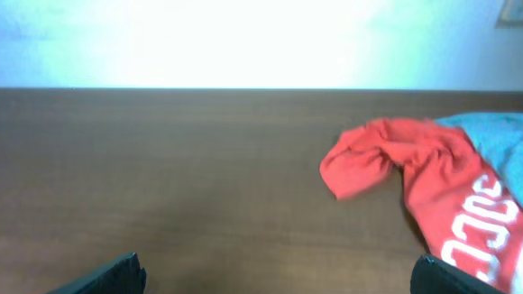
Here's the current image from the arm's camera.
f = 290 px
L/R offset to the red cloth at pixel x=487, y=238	Right: 22 centimeters.
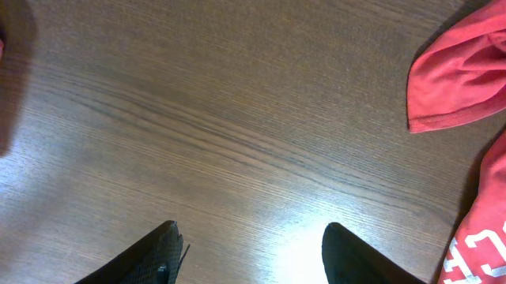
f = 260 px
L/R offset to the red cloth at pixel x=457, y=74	Right: 20 centimeters.
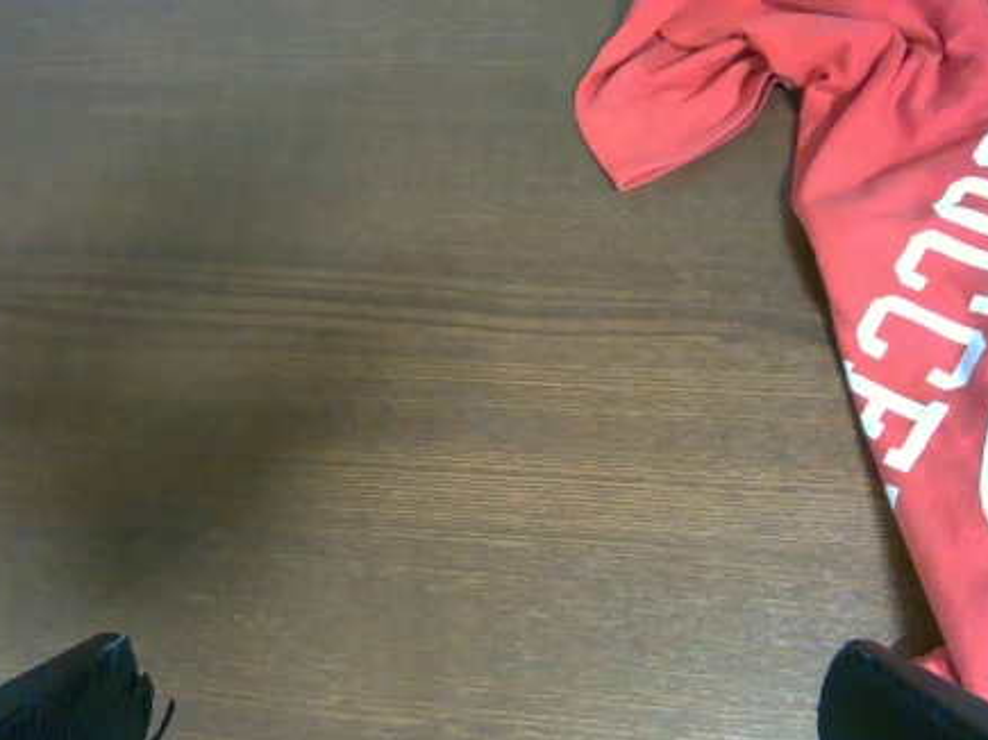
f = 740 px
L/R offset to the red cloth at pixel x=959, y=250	Right: 21 centimeters.
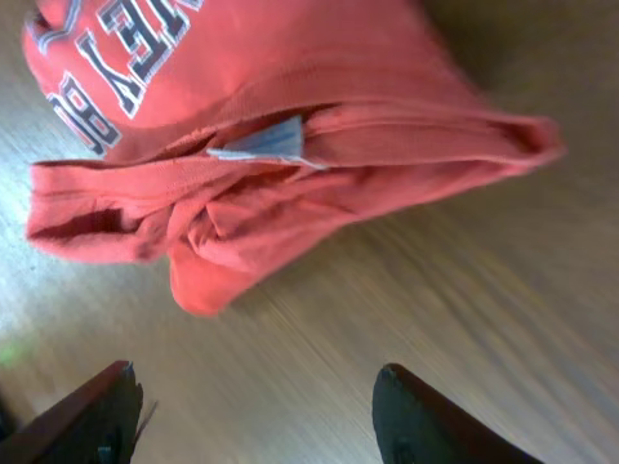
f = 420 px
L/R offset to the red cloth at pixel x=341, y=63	Right: 3 centimeters.
